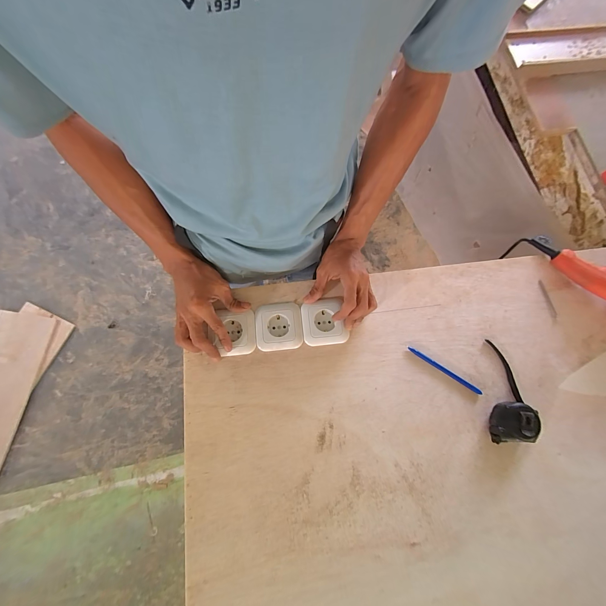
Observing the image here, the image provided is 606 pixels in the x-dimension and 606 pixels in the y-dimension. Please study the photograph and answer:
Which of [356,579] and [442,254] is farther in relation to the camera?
[442,254]

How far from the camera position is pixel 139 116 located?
0.23 metres

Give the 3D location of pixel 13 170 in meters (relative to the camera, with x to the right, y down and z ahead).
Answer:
(-1.428, -0.655, 1.354)

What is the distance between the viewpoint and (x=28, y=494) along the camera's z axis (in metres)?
1.07

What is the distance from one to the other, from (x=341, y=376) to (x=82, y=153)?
473mm

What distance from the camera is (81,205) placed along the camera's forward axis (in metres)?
1.35

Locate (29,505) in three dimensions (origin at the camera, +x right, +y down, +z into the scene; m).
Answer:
(-1.057, 0.781, 1.060)

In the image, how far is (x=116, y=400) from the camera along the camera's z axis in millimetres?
1182

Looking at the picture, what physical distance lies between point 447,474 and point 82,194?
181.6 cm

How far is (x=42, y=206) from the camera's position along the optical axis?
4.447ft

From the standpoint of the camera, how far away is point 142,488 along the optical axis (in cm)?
110.0

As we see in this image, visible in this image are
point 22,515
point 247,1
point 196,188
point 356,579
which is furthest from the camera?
point 22,515

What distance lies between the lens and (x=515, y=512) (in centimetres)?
41.1

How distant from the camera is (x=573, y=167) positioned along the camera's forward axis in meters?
0.67

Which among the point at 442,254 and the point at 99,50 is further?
the point at 442,254

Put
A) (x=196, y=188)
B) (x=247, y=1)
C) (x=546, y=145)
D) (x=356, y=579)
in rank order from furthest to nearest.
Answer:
(x=546, y=145), (x=356, y=579), (x=196, y=188), (x=247, y=1)

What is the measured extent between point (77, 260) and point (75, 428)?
754 mm

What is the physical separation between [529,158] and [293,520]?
105.1 cm

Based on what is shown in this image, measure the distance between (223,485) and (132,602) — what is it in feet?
3.71

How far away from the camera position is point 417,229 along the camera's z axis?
53.54 inches

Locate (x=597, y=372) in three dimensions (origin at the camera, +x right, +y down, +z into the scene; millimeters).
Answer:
(502, 119, 468)

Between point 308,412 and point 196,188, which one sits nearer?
point 196,188

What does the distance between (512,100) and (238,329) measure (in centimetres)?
101.2
